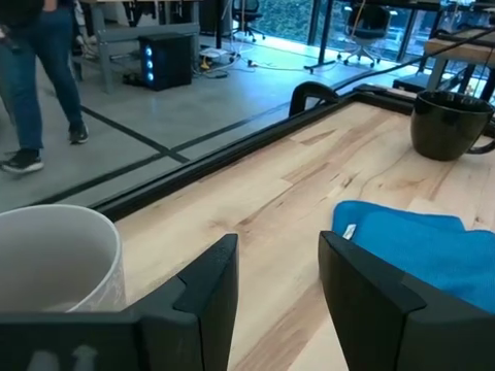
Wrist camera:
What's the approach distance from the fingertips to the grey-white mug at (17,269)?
Still 9.3 cm.
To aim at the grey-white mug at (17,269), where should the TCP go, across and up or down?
16.5 cm left and 7.1 cm down should do it.
